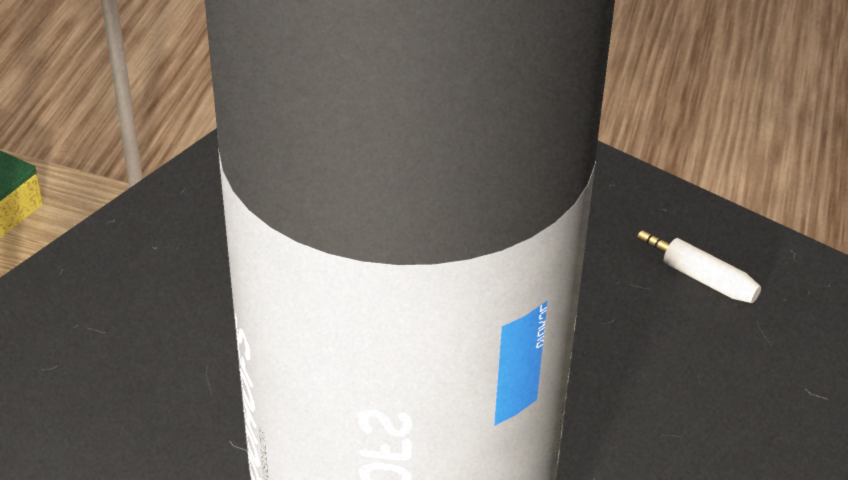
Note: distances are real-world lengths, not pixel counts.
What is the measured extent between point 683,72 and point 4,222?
53.5cm

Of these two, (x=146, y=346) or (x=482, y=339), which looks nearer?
(x=482, y=339)

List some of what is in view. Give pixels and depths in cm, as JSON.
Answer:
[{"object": "plug", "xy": [706, 268], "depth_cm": 52.7}]

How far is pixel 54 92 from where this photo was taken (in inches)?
44.61

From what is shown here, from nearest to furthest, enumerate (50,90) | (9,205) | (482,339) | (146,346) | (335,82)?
(335,82) < (482,339) < (146,346) < (9,205) < (50,90)

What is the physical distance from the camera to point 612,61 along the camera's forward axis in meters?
1.178

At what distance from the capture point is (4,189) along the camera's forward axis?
0.982m

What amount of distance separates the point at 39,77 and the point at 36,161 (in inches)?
4.50

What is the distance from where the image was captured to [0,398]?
0.486 m

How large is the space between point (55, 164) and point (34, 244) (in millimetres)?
86

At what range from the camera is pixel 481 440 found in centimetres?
35.6

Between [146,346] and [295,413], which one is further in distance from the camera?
[146,346]

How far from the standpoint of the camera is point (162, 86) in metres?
1.141

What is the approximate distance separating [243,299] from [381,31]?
0.100m

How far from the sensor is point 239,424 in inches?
18.90

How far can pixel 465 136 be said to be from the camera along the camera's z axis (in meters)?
0.290

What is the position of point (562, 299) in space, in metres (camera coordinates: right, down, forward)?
(0.033, 0.014, 0.346)

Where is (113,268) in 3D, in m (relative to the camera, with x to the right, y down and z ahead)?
(-0.113, 0.010, 0.534)
